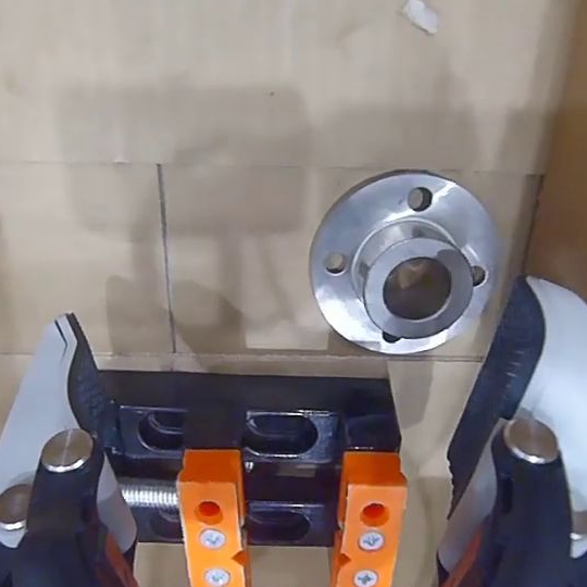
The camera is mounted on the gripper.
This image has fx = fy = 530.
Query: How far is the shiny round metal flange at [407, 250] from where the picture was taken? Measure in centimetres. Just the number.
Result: 14.2
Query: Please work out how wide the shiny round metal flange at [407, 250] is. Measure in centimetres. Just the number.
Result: 5.8
